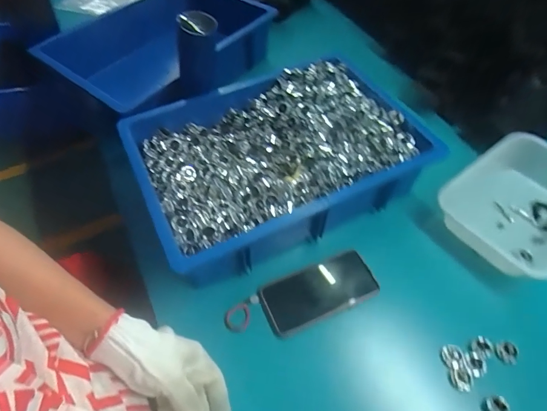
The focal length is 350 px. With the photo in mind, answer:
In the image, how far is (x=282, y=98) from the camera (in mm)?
675

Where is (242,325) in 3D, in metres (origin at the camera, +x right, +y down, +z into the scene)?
(-0.046, 0.175, 0.516)

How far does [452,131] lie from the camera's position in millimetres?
822

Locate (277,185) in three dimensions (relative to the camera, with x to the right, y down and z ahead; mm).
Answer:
(6, -33, 581)

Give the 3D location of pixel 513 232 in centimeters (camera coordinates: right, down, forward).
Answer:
(41.7, 4.7, 63.4)

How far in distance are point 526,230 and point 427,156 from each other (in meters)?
0.25

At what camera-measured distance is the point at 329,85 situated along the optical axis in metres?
0.69

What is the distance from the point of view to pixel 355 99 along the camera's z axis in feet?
2.21

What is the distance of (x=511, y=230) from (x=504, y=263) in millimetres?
103

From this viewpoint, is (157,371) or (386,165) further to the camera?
(386,165)

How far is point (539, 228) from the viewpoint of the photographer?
2.127ft

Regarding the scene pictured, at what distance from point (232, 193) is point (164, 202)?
10.5 centimetres

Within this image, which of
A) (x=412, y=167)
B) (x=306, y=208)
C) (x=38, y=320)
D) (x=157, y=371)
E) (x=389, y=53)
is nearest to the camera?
(x=38, y=320)

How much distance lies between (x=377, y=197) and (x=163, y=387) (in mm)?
429

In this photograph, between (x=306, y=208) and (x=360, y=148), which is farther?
(x=360, y=148)

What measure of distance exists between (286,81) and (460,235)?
0.42 m

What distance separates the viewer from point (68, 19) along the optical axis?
1.10 meters

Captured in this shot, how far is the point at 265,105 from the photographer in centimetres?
68.4

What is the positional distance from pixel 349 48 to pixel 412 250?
0.63 metres

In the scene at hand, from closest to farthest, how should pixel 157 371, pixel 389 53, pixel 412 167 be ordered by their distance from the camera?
pixel 157 371
pixel 412 167
pixel 389 53

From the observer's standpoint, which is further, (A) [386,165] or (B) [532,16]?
(B) [532,16]

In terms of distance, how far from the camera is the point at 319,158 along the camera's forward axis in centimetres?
63.2

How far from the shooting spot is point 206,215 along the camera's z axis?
519 mm
